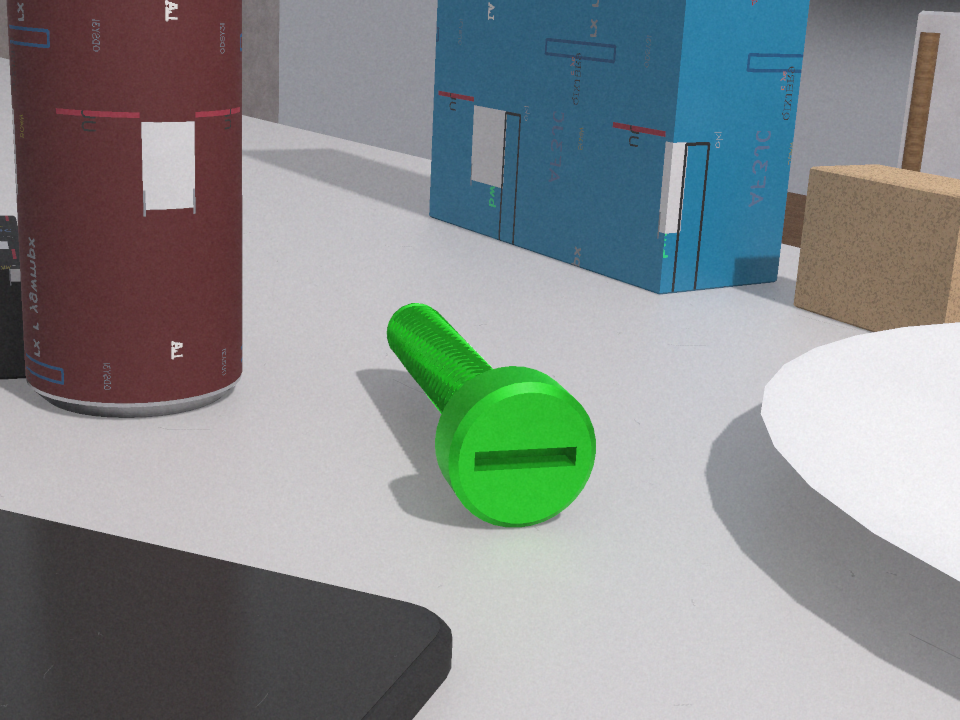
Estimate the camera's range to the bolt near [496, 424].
24.6 centimetres

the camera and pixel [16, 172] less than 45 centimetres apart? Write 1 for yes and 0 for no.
1

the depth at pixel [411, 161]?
77.8 centimetres

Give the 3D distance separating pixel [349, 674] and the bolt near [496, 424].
7.5 centimetres

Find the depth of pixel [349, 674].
18.2 centimetres

